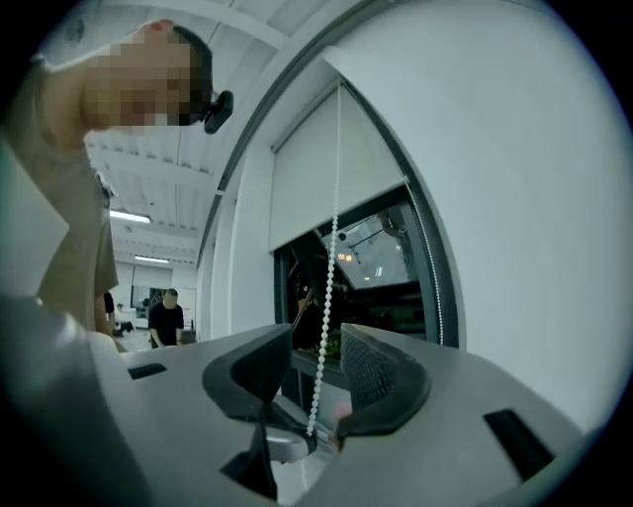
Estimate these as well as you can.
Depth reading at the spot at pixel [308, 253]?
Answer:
about 103.1 centimetres
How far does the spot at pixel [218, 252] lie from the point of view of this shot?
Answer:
about 152.0 centimetres
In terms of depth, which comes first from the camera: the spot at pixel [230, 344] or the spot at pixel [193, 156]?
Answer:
the spot at pixel [230, 344]
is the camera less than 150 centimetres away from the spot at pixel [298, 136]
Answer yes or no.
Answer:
yes
